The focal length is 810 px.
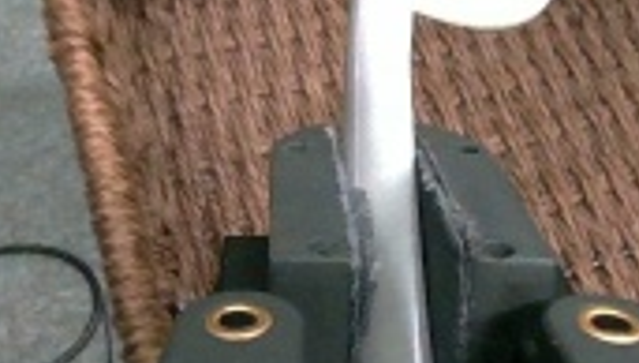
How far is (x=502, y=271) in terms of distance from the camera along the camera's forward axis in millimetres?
78

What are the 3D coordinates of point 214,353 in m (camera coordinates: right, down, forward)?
(-0.009, 0.014, 0.068)

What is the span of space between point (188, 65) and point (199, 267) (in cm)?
8.7

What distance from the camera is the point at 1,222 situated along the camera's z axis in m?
1.007

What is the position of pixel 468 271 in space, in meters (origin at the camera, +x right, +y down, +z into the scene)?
(0.014, 0.008, 0.078)

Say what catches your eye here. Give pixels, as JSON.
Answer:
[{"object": "white hanger", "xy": [390, 69]}]

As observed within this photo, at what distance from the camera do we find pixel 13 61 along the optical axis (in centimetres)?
114.6

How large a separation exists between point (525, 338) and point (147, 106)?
24.2 centimetres

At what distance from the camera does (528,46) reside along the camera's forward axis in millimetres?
325

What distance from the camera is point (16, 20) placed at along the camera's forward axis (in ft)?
3.905

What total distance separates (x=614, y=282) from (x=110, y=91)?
17.7 centimetres

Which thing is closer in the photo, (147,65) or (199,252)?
(199,252)

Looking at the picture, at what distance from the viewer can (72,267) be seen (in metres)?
0.980

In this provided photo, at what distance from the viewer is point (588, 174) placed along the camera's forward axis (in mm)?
294

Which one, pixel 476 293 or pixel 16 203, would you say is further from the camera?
pixel 16 203

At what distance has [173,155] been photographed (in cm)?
29.1

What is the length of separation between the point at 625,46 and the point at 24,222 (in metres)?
0.849
